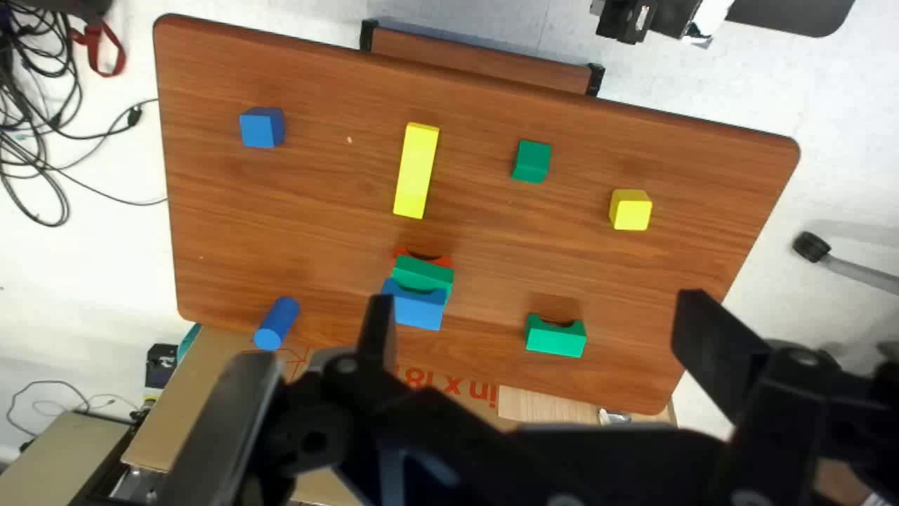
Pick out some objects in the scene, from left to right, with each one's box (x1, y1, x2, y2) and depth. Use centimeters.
1. red strap: [69, 20, 126, 77], 118.3 cm
2. cardboard box: [122, 327, 518, 506], 52.3 cm
3. blue cube: [239, 108, 284, 148], 45.5 cm
4. blue cylinder: [254, 297, 300, 351], 56.2 cm
5. blue arch block: [381, 278, 447, 331], 46.9 cm
6. green cube: [392, 255, 454, 301], 48.4 cm
7. yellow rectangular block: [393, 122, 440, 219], 46.6 cm
8. green cube: [512, 140, 551, 183], 46.7 cm
9. green cube: [525, 313, 586, 358], 54.2 cm
10. yellow cube: [610, 189, 652, 231], 46.9 cm

